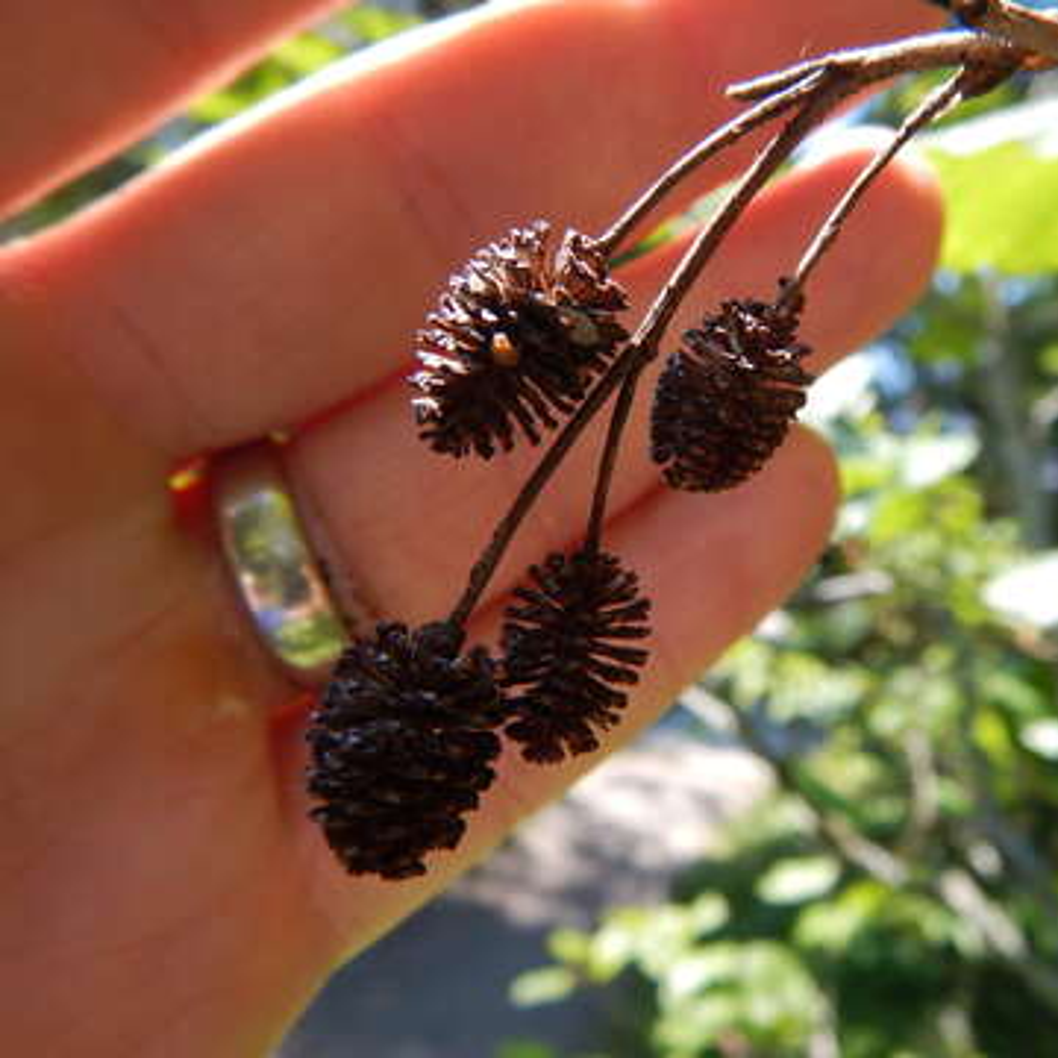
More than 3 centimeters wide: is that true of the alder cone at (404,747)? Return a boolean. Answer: false
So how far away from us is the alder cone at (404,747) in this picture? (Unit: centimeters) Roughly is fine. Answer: 11 centimeters
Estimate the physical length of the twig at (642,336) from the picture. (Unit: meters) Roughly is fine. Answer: 0.05 meters
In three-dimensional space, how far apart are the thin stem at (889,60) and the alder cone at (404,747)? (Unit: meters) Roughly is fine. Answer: 0.06 meters
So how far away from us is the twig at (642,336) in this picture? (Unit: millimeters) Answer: 107 millimeters
